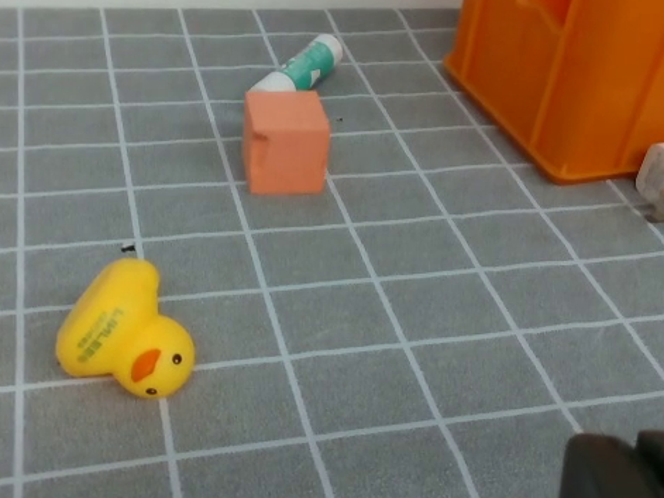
How far off is point (367, 447) from whoever took this picture? (Unit: m) No need to be exact.
Answer: 0.31 metres
What is the distance between the camera and point (140, 357)? (Unit: m) No need to be exact.
Answer: 0.30 metres
Estimate the distance that separates point (602, 129) and point (167, 423). (Unit: m) No need to be exact.
Answer: 0.27 metres
Who is nearer to the camera, point (167, 423) or point (602, 129)?
Answer: point (167, 423)
Report the depth value at point (499, 48). (Unit: m) No need to be exact.
Answer: 0.50 metres
Depth of point (643, 244) from the viewer? (Unit: m) No need to be exact.
Answer: 0.43 metres
Camera distance of point (306, 247)? (Unit: m) No need to be exact.
Answer: 0.40 metres
